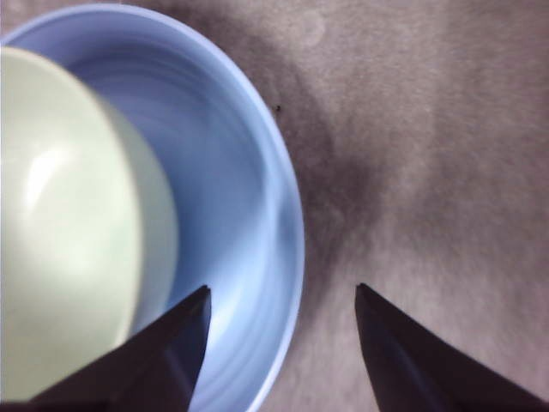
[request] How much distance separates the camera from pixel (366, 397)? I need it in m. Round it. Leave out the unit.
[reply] 0.15
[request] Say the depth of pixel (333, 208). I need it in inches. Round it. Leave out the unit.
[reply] 6
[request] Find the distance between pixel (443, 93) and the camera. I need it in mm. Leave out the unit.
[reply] 147
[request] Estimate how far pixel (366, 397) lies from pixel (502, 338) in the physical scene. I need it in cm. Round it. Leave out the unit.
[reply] 5
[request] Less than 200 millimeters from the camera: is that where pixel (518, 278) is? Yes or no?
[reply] yes
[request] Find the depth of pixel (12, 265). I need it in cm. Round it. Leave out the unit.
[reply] 19
